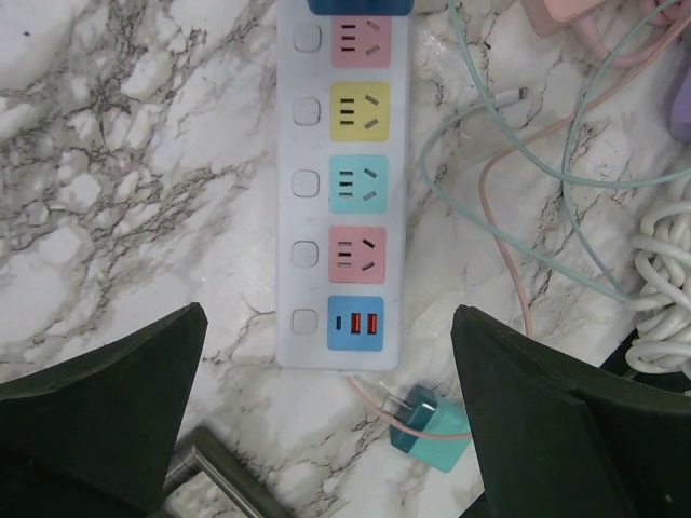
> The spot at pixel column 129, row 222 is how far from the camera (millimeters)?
Around 295 mm
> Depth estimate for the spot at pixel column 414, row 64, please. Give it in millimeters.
Around 272 mm
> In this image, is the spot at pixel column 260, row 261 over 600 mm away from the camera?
Nope
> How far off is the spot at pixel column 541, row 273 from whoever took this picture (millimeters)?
Around 285 mm
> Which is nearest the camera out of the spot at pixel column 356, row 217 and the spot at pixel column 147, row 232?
The spot at pixel column 356, row 217
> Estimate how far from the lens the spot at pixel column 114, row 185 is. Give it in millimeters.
Around 292 mm
